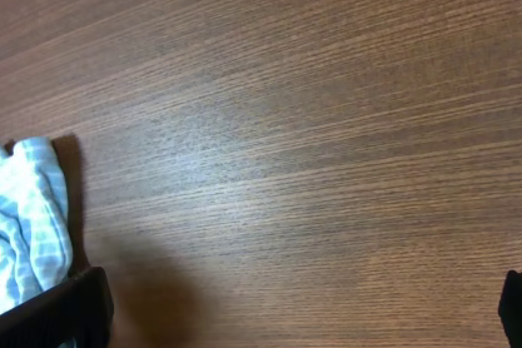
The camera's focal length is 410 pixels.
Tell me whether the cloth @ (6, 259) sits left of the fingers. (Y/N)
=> Y
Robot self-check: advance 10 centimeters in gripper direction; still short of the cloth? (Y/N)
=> Y
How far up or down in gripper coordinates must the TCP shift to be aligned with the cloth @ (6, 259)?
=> 13.4 centimeters down
